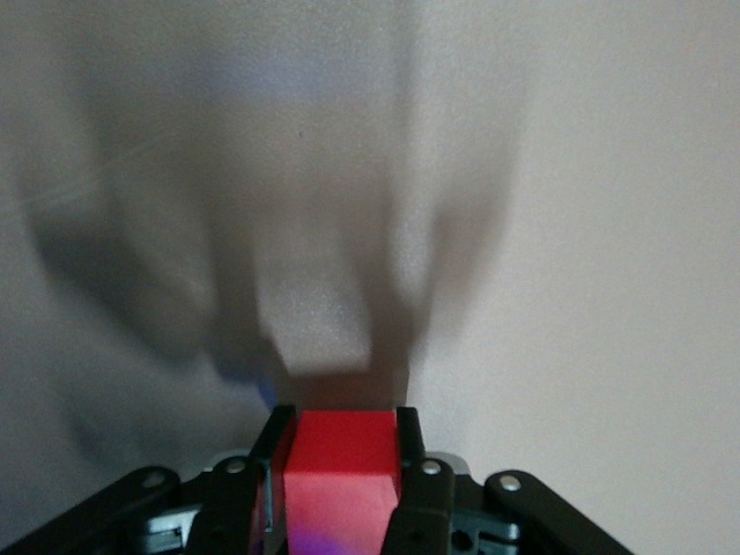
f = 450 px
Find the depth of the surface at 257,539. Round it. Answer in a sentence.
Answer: From the viewpoint of this photo, the surface at 257,539 is 9 centimetres away.
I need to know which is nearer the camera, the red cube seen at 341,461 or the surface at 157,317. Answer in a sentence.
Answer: Looking at the red cube seen at 341,461 and the surface at 157,317, the camera sits closer to the red cube seen at 341,461.
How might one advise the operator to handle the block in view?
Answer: Grip its opposite sides firmly and evenly.
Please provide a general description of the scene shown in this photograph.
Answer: The photograph shows a black mechanical gripper at the bottom edge, with a red block between its fingers. Behind it is a plain, pale grey surface on which several soft, dark shadows fall. The right side of the surface is evenly lit, whereas the left side is darker.
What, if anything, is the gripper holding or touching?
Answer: The gripper is holding a red block between its fingers.
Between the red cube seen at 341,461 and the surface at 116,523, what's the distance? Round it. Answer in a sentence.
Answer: The segment joining the red cube seen at 341,461 and the surface at 116,523 has a length of 6 centimetres.
